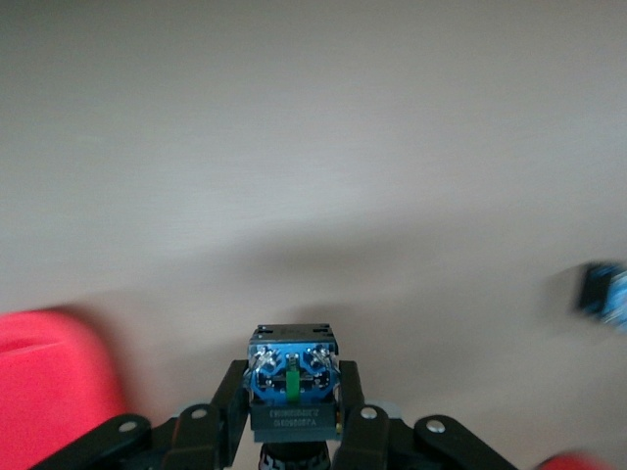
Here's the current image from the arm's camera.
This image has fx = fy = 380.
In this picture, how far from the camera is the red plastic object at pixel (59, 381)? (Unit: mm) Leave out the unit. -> 226
